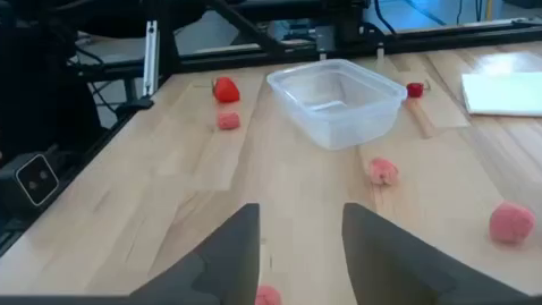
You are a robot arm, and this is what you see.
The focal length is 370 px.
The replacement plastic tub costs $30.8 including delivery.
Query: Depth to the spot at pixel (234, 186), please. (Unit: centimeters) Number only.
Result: 38.1
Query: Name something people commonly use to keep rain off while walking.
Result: An umbrella
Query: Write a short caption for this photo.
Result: Robot gripper above a cluttered wooden table
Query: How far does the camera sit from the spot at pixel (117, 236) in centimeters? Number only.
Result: 33.4
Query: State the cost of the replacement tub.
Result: $30.8
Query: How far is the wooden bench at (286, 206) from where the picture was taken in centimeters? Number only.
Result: 34.1
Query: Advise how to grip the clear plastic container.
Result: Grip it gently by the rim
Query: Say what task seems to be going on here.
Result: Probably picking up small objects with a gripper
